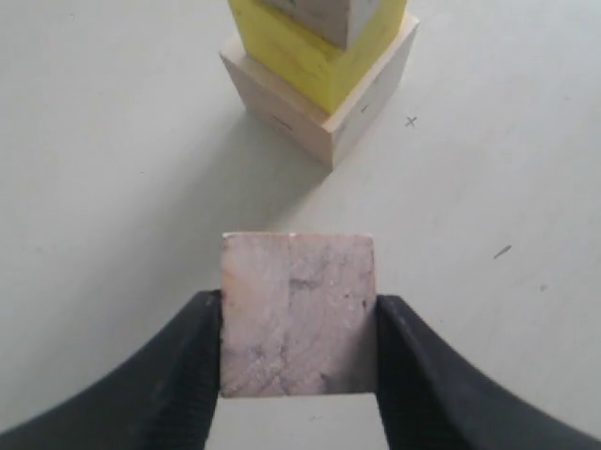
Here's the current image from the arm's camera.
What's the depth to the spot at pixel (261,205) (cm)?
32.4cm
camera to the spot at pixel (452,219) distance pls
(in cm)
31.4cm
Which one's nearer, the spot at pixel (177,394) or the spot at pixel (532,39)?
The spot at pixel (177,394)
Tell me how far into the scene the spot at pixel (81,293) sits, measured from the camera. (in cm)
32.7cm
